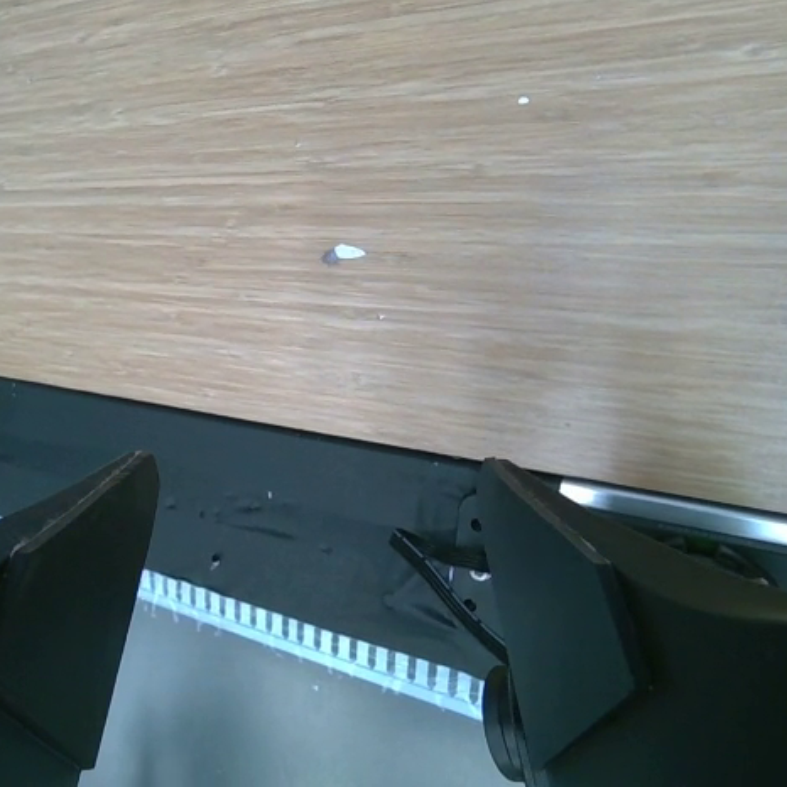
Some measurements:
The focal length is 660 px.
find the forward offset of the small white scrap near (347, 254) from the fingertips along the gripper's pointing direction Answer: 17.6cm
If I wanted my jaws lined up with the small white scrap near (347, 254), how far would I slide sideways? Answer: right: 1.3cm
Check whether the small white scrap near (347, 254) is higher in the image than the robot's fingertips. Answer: yes
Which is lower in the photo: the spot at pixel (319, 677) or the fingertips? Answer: the spot at pixel (319, 677)
